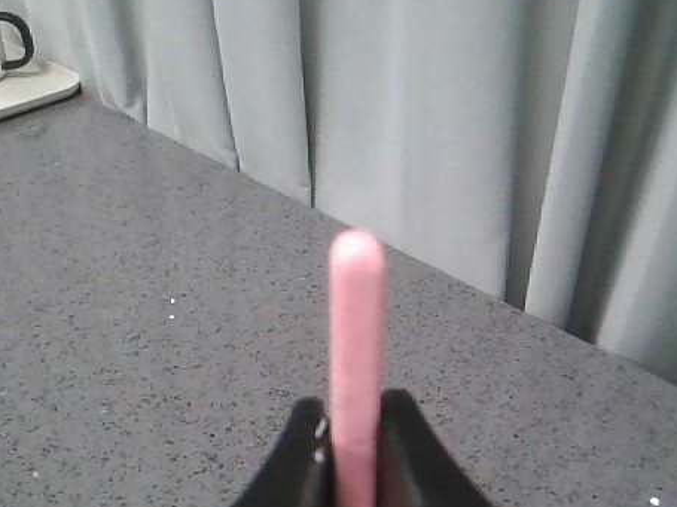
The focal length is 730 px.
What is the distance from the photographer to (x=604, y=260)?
534mm

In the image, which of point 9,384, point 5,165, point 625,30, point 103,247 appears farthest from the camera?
point 5,165

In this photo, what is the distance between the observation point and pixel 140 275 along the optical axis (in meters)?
0.577

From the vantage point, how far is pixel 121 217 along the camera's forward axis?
64.1 centimetres

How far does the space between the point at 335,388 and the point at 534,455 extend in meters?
0.383

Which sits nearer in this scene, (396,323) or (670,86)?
(670,86)

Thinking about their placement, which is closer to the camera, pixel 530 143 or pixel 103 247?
pixel 530 143

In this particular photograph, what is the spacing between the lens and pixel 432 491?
83 mm

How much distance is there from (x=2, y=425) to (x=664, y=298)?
435mm

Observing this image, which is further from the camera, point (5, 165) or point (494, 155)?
point (5, 165)

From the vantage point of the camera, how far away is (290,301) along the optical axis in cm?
55.8

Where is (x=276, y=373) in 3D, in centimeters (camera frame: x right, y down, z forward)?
(-4.2, 8.1, 49.5)

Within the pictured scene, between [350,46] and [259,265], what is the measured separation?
0.615 ft

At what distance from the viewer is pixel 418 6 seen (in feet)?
1.617

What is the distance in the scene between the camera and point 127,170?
27.88 inches

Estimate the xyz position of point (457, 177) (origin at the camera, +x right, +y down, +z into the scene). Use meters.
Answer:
(0.088, -0.056, 0.537)

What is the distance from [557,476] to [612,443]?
48 mm

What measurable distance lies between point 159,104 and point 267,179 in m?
0.159

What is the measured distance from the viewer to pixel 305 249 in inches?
24.07

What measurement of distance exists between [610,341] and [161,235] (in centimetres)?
36.7

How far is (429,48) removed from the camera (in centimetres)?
50.1

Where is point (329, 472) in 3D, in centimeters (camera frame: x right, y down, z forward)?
(-0.1, 2.6, 8.8)

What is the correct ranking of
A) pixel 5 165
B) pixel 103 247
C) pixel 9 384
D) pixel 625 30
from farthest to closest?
1. pixel 5 165
2. pixel 103 247
3. pixel 9 384
4. pixel 625 30
